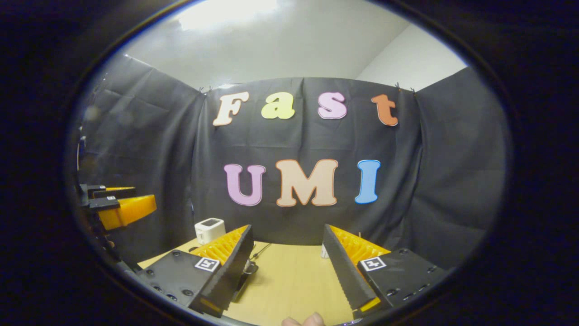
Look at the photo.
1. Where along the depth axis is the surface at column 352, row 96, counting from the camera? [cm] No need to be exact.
85 centimeters
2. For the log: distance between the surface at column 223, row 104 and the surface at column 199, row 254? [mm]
1189 millimeters
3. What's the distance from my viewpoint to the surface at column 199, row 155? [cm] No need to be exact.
95 centimeters
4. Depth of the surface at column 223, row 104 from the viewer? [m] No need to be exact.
0.97 meters
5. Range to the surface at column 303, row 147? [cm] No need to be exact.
87 centimeters
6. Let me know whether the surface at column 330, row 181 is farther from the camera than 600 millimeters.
Yes
